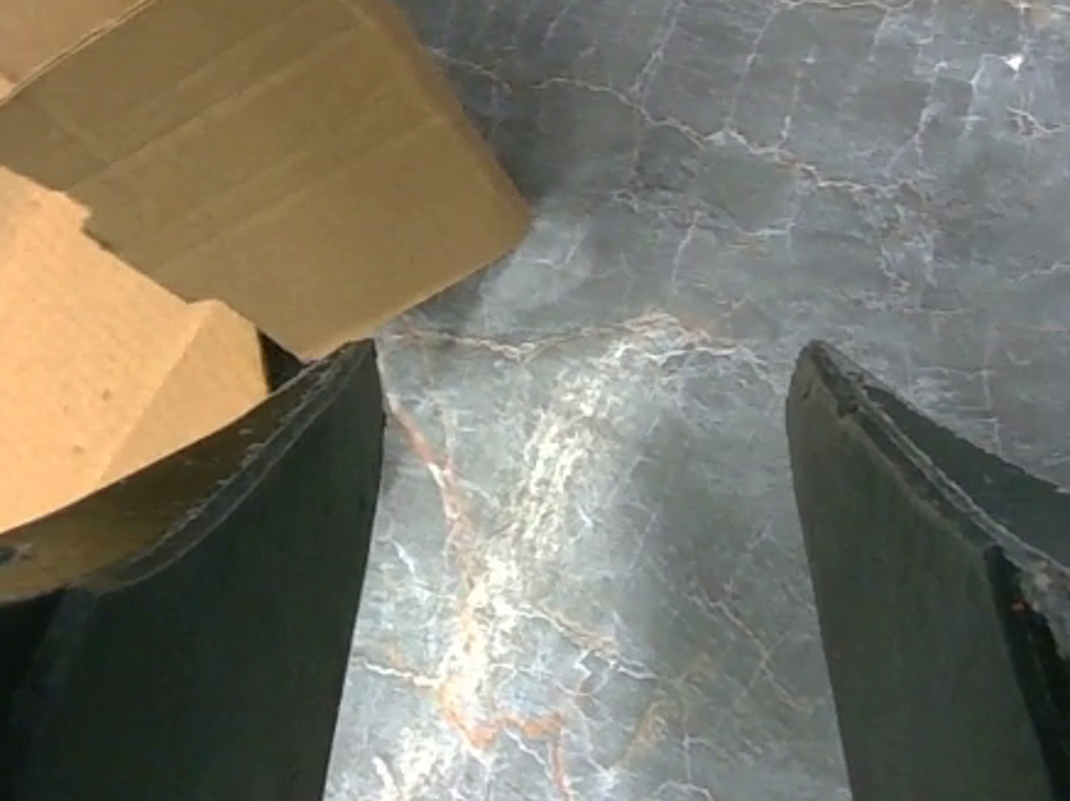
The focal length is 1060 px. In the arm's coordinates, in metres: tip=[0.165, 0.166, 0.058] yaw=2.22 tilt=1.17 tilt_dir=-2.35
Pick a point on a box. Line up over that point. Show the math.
Box: pixel (69, 140)
Going straight down, the gripper lands at: (676, 403)
Gap right in the picture: about -0.063 m
Gap up in the picture: about 0.028 m
Picture right, in the arm's axes = (cos(yaw), sin(yaw)) = (cos(2.22), sin(2.22)) = (-0.605, 0.797)
Picture up, in the arm's axes = (-sin(yaw), cos(yaw)) = (-0.797, -0.605)
Move = gap right * picture right + gap up * picture up = -0.063 * (-0.605, 0.797) + 0.028 * (-0.797, -0.605) = (0.016, -0.067) m
Target = tip + move = (0.165, 0.166) + (0.016, -0.067) = (0.181, 0.099) m
Distance to move = sqrt(0.016^2 + (-0.067)^2) = 0.069 m
Lined up before the move (within 0.02 m)? 0.069 >= 0.02, so no
